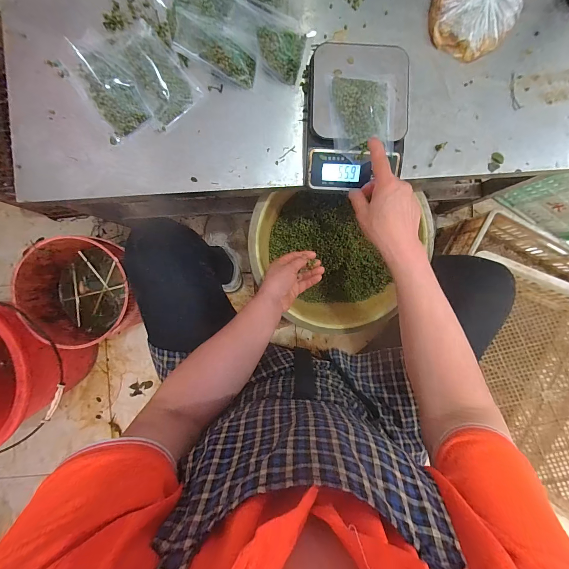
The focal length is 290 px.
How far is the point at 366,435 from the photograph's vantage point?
0.275 metres

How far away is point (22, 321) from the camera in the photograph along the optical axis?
65.2 cm

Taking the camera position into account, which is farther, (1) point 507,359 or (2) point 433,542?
(1) point 507,359

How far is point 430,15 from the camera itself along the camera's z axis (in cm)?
49.3

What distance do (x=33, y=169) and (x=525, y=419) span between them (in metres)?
1.195

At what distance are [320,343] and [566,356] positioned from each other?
0.641 m

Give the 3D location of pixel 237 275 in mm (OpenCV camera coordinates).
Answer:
(-142, -27, 872)

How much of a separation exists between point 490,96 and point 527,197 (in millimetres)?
585

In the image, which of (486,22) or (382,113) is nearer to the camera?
(382,113)

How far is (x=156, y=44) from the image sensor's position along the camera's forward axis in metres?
0.459

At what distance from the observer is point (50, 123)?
460 mm

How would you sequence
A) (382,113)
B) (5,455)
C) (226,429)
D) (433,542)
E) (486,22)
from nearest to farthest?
1. (433,542)
2. (226,429)
3. (382,113)
4. (486,22)
5. (5,455)

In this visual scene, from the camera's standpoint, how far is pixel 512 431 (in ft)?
2.464

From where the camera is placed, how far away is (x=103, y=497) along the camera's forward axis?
0.685ft

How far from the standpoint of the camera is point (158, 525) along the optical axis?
0.671 ft

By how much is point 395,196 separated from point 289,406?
286mm

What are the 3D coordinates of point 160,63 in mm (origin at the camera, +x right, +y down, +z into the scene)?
(-196, -351, 457)

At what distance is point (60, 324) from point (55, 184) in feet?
1.394

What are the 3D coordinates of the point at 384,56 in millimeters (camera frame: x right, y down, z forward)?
(152, -348, 440)

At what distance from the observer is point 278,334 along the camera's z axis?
93.0 centimetres

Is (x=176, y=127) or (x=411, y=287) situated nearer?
(x=411, y=287)

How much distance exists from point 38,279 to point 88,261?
0.118m

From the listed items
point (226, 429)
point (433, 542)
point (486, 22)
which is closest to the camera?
point (433, 542)
